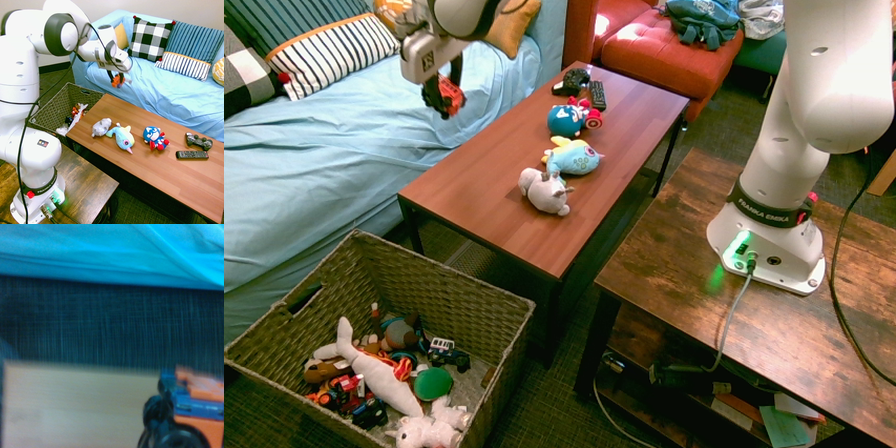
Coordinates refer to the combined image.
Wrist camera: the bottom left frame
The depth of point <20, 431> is 35 cm.
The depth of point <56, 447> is 35 cm.
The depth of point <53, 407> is 36 cm.
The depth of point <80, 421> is 36 cm.
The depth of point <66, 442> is 35 cm.
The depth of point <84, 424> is 36 cm.
